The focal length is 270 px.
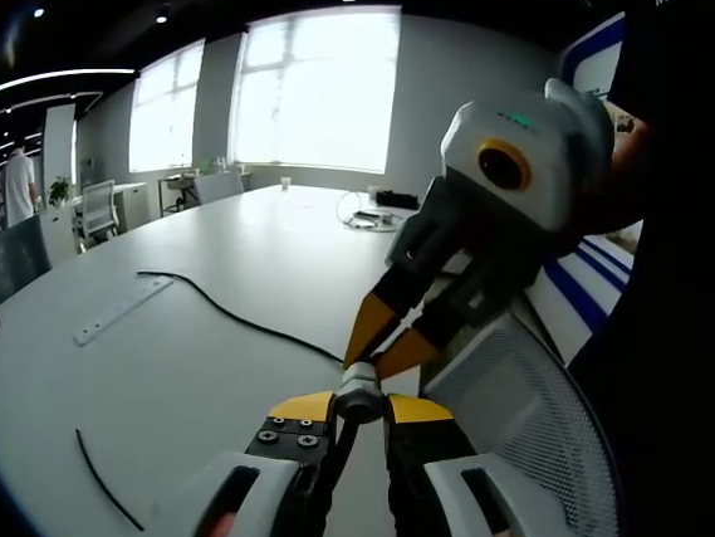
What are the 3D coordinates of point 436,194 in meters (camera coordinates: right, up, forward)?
(0.050, 0.047, 0.159)

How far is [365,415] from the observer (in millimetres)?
102

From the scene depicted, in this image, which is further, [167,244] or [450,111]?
[450,111]

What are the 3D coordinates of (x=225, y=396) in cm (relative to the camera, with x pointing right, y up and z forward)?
(-17.3, -16.6, 28.9)

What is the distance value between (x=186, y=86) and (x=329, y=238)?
3.57 meters

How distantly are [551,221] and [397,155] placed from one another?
2.38 meters

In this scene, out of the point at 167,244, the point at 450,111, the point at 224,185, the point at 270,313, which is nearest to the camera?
the point at 270,313

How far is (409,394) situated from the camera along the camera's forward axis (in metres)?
0.34

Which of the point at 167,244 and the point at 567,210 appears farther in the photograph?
the point at 167,244

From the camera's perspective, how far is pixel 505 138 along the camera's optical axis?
0.09 m

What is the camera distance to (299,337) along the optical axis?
0.42 m

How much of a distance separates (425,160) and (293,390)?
7.516ft

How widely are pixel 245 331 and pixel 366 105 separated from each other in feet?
8.00

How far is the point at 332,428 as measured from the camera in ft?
0.26

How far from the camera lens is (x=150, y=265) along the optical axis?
58.2 centimetres

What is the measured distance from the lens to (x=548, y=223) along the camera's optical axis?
0.10 m

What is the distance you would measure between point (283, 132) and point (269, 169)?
1.378ft

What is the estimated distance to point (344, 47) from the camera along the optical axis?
197.8cm

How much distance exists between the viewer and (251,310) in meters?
0.48

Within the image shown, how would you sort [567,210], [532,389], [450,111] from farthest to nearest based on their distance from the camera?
[450,111]
[532,389]
[567,210]

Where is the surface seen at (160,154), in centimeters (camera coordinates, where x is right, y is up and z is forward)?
(-288.8, 170.4, 285.1)

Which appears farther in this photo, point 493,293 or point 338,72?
point 338,72

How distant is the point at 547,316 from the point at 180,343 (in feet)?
7.91
